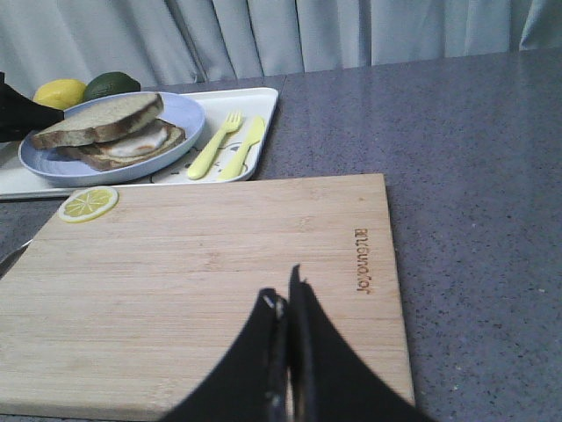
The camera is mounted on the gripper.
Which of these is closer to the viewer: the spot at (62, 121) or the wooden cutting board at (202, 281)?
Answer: The wooden cutting board at (202, 281).
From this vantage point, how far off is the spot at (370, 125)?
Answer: Around 54.9 cm.
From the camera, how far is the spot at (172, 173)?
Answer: Around 51.3 cm.
